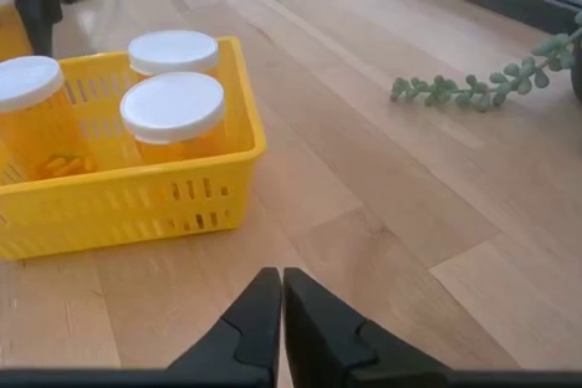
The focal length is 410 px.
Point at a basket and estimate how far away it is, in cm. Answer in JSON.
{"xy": [126, 204], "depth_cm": 18.4}
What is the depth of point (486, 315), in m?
0.17
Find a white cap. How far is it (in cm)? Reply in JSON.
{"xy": [173, 105], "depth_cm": 17.6}
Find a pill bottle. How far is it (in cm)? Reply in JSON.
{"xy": [18, 95], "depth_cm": 19.1}
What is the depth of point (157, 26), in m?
0.40
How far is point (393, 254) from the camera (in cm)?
19.8
